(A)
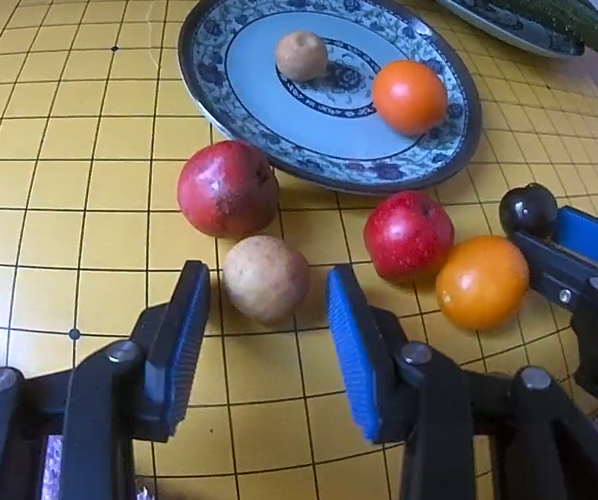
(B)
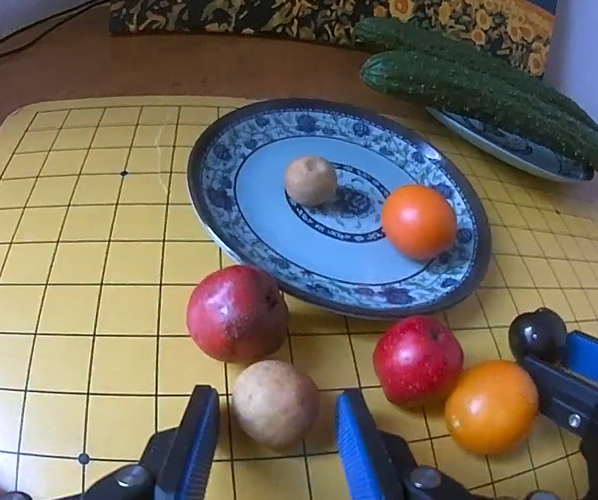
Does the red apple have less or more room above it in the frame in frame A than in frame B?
less

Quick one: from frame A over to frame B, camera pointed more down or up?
up

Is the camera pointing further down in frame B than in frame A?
no

